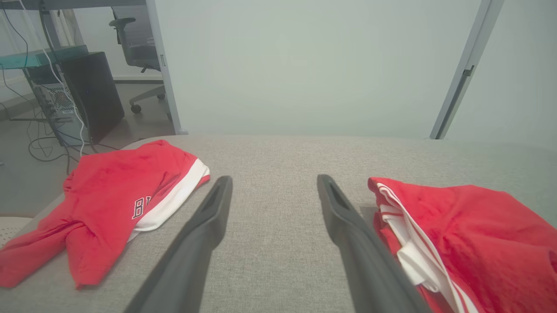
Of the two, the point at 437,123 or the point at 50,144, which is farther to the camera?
the point at 50,144

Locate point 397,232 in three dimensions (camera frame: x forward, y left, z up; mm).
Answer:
(219, -123, -67)

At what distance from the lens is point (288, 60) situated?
0.689m

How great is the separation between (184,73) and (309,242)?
0.726 m

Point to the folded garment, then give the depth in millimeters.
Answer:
[478,226], 206 millimeters

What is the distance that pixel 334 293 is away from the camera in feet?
0.657

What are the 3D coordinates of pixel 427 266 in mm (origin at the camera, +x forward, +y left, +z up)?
(192, -137, -90)

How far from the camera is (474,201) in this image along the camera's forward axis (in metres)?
0.234

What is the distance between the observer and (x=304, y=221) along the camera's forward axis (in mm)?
265

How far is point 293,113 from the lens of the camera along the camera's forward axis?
31.12 inches

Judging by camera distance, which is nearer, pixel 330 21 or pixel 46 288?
pixel 46 288

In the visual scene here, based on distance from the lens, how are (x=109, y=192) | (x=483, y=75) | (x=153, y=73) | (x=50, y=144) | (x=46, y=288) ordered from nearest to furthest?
(x=46, y=288), (x=109, y=192), (x=483, y=75), (x=50, y=144), (x=153, y=73)

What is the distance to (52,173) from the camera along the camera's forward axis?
1.035m

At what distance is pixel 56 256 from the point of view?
8.95 inches

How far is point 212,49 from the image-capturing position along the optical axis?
0.678 metres

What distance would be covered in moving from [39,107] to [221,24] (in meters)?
1.218

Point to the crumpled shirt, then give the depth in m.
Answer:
(117,191), 0.270 m

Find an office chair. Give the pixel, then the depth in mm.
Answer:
[134,26], 1408 mm

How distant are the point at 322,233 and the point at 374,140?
31.7 centimetres

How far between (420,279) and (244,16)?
0.741m

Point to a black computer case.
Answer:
[94,86]
